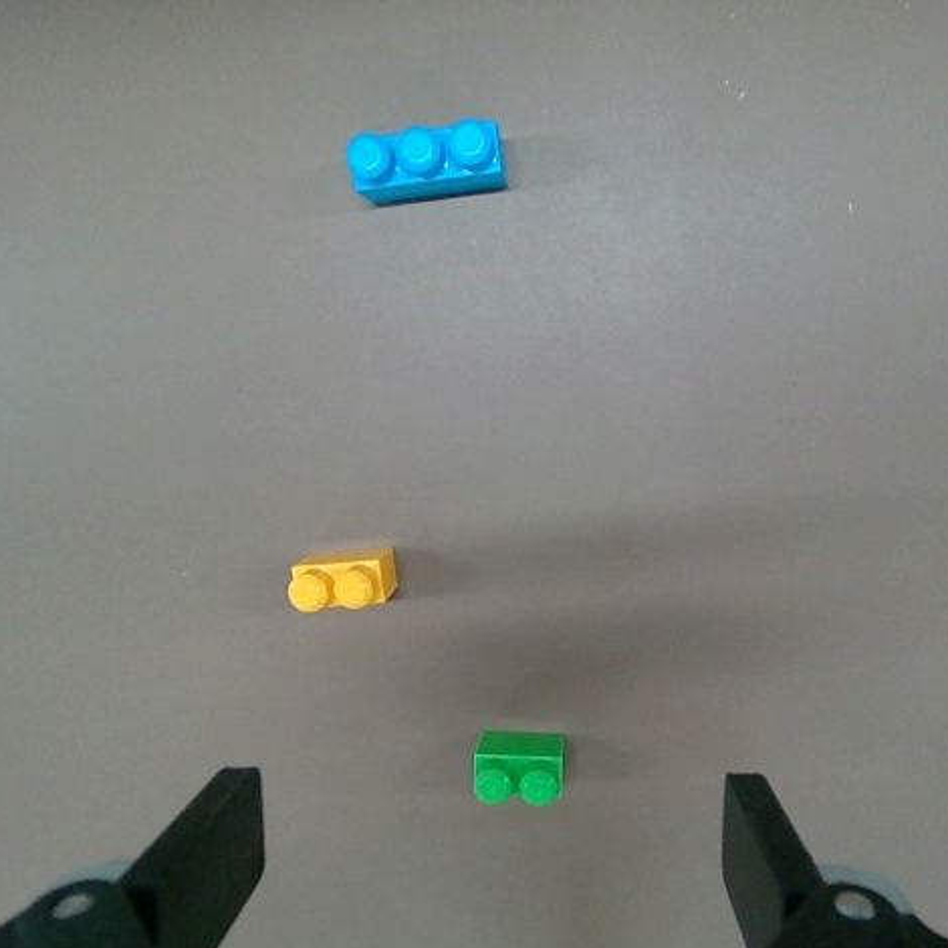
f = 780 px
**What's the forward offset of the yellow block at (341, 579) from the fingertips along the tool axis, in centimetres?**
35.6 centimetres or so.

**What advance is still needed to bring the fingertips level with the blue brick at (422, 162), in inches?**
13.2 inches.

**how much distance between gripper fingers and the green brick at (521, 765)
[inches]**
15.9 inches in a straight line.

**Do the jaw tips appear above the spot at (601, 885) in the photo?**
Yes.

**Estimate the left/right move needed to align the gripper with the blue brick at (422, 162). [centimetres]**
About 6.6 centimetres left.

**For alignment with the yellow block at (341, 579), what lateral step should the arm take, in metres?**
For the yellow block at (341, 579): 0.127 metres left.

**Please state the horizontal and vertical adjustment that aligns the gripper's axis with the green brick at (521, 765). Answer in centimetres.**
It's 0.8 centimetres left and 16.2 centimetres down.

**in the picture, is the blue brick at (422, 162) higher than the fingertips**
Yes.

